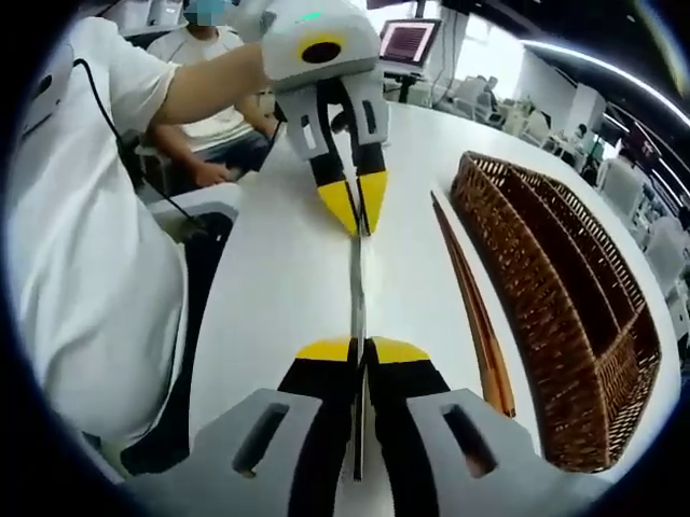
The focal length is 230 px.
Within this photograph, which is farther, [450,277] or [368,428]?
[450,277]

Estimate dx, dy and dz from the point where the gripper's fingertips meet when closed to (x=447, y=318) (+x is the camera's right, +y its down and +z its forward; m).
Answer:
(0.051, -0.004, 0.014)

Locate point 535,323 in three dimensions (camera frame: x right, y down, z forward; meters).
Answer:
(0.123, 0.055, 0.115)

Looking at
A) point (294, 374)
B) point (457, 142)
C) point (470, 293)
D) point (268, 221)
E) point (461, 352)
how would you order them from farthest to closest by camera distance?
point (457, 142) > point (268, 221) > point (470, 293) > point (461, 352) > point (294, 374)

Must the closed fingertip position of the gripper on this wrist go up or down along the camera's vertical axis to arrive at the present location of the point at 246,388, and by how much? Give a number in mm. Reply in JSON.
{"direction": "down", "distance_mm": 24}

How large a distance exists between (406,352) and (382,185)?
118 millimetres

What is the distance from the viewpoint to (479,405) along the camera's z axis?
0.161 feet

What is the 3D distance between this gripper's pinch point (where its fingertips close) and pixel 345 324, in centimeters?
2.0

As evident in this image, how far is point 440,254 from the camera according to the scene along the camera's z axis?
185 millimetres

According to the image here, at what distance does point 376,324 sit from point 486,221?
0.438 ft

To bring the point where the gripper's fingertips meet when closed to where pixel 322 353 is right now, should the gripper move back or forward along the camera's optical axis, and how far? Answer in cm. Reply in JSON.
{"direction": "back", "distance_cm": 3.7}

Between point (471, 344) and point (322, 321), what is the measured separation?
0.326 feet

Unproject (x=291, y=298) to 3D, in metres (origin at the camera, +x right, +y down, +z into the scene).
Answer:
(-0.043, 0.036, 0.142)

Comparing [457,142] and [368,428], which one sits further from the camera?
[457,142]

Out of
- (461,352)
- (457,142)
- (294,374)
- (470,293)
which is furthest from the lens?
(457,142)

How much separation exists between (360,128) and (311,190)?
97mm

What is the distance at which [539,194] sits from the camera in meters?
0.251

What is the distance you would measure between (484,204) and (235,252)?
8.55 inches

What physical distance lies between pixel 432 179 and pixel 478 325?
202 millimetres

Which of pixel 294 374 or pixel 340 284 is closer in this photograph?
pixel 294 374

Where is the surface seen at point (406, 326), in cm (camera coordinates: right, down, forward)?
(3.2, 5.3, 13.6)

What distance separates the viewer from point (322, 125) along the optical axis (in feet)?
0.503

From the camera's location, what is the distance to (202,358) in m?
0.101

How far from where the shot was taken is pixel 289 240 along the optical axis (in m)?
0.178

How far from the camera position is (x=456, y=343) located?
0.423 ft

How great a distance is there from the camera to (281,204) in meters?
0.210

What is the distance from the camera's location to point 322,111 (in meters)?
0.155
